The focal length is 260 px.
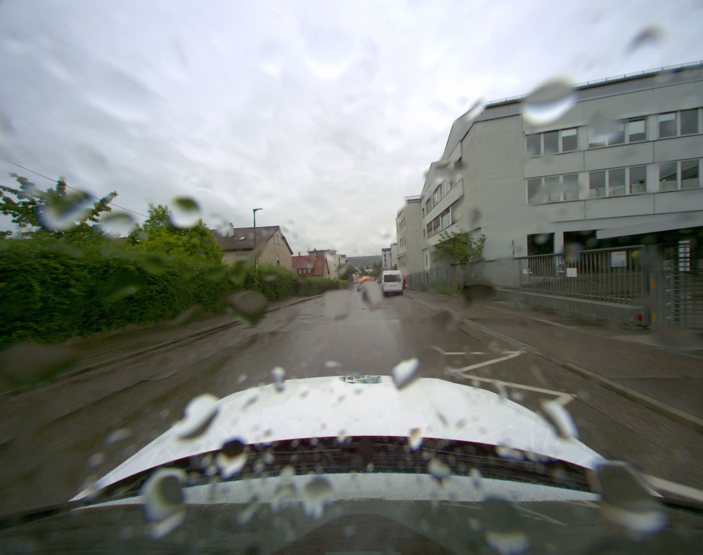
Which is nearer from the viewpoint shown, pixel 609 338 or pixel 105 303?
pixel 609 338

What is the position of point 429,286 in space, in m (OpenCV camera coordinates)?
(7.18, 1.03, 25.78)

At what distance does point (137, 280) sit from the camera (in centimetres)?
816

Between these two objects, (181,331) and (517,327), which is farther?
(181,331)

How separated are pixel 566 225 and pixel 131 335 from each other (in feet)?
81.5

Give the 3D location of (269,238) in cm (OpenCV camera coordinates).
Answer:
(-1008, -425, 3061)

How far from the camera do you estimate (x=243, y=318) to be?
11.6 m

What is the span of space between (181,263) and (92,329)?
11.8ft

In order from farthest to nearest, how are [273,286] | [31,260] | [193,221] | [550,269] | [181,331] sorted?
[273,286], [193,221], [550,269], [181,331], [31,260]

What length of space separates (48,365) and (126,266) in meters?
3.25

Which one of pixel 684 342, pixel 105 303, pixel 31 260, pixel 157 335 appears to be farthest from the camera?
pixel 157 335

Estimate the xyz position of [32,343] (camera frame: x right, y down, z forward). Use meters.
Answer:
(-7.14, 1.48, 5.80)

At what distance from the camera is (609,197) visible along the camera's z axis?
17892 mm

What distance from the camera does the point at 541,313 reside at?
32.3ft

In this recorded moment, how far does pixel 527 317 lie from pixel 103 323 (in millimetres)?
13133

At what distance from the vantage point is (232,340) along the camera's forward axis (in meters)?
7.21

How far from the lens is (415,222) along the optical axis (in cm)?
4455

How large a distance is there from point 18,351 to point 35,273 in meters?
1.67

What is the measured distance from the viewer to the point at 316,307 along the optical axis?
49.8 ft

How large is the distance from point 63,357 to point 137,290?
8.75 feet

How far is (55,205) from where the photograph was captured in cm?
859

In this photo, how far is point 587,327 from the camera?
7.34m
